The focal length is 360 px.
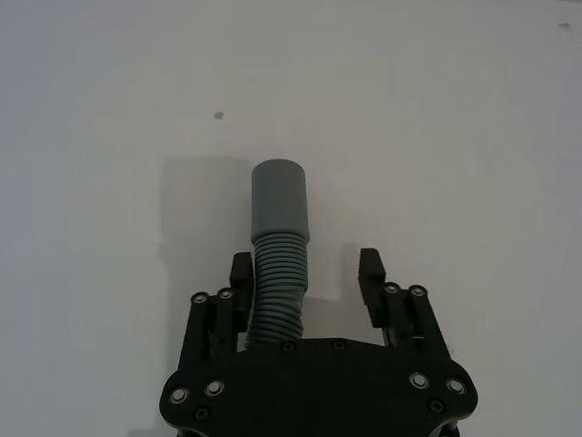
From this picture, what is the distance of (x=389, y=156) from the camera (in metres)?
0.193

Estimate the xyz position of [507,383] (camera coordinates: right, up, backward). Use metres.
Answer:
(0.092, -0.071, -0.151)

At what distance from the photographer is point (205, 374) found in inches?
4.17

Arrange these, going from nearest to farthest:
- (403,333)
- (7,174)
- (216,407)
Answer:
(216,407)
(403,333)
(7,174)

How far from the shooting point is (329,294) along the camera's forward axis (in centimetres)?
16.2

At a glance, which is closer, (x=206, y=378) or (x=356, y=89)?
(x=206, y=378)

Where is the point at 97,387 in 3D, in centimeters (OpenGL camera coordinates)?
(-7.7, -6.7, -14.0)

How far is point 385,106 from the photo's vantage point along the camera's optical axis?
20.5cm

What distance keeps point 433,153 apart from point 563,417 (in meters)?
0.132

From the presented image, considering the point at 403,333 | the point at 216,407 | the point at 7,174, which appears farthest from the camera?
the point at 7,174

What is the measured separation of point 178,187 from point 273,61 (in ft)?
0.314

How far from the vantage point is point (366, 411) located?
0.094 meters

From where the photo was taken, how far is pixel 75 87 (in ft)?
0.640

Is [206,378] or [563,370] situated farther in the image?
[563,370]

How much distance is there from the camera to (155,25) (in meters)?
0.215

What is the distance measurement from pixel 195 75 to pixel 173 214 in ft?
0.276

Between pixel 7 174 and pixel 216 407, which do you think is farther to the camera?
pixel 7 174

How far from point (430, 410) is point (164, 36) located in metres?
0.227

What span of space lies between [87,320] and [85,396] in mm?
29

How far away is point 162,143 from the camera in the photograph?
7.13 inches

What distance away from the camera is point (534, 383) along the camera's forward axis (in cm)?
15.2

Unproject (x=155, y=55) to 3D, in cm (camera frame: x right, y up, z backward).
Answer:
(-7.9, 9.4, -20.4)

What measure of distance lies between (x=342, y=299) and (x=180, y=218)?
8.4 cm
